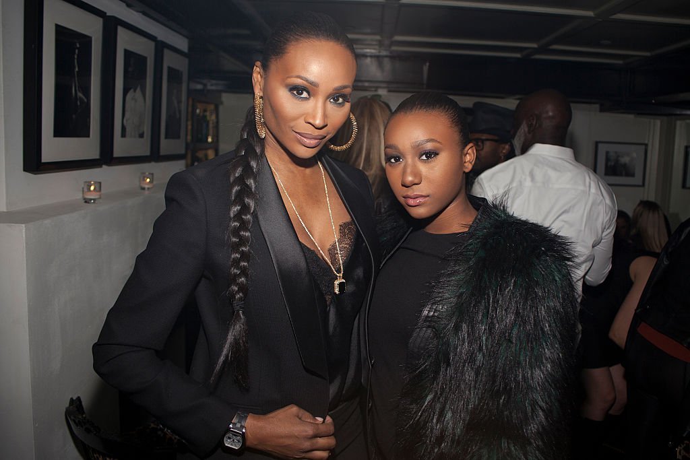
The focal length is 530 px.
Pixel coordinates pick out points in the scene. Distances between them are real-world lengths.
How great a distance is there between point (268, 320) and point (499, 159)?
9.08ft

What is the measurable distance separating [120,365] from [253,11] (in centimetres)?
289

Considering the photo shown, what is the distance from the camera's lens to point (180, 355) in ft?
11.4

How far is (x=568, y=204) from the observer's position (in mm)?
2441

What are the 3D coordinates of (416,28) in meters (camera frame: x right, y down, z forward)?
(0.56, -1.59, 4.18)

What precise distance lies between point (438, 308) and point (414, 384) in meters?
0.20

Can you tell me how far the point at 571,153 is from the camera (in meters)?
2.65

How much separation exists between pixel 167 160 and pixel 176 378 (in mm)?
2533

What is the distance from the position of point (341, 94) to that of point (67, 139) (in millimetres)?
1386

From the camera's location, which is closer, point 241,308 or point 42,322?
point 241,308

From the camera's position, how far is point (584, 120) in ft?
22.0

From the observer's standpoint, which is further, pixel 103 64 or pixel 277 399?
pixel 103 64

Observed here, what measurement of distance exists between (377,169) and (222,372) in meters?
1.35

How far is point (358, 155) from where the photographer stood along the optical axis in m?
2.37

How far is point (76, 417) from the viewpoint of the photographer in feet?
5.32

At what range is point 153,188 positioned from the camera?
298cm

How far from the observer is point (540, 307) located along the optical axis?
1.21 meters

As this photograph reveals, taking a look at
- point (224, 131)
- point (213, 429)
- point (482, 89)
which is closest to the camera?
point (213, 429)

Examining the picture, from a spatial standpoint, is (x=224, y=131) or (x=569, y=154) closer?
(x=569, y=154)

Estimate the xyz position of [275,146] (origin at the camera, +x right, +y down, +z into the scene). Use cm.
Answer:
(-18, -21, 136)

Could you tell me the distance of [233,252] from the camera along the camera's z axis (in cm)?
116

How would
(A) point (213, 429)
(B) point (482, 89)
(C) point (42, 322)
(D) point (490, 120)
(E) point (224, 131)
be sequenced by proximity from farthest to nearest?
(E) point (224, 131) → (B) point (482, 89) → (D) point (490, 120) → (C) point (42, 322) → (A) point (213, 429)

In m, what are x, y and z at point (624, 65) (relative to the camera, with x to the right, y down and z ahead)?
(2.72, -1.60, 5.16)
